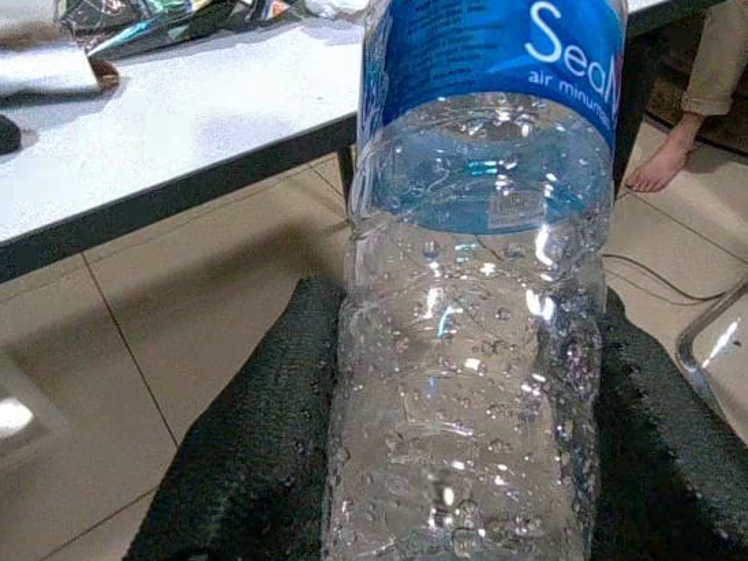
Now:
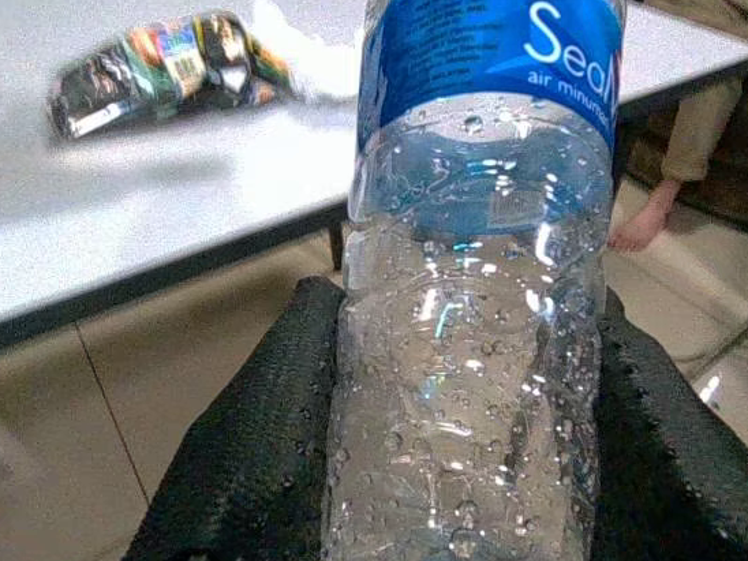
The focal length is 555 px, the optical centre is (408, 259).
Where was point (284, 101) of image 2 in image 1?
[298, 14]
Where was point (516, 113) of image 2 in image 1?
moved
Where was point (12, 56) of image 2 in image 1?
out of view
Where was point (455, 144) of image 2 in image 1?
moved
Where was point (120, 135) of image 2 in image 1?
[130, 54]
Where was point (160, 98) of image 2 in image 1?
[169, 13]
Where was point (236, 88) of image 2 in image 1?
[248, 0]
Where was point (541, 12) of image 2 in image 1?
moved
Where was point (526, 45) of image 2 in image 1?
moved
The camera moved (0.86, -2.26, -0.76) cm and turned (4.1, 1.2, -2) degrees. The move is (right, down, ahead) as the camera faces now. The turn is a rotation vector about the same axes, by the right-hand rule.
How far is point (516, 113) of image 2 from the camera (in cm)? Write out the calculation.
Match in image 1: it moved, so can't triangulate
Depth by eye ≈ 8.2 cm
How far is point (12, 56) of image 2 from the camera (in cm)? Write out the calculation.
Match in image 1: out of view, so can't triangulate
Depth by eye ≈ 34.9 cm
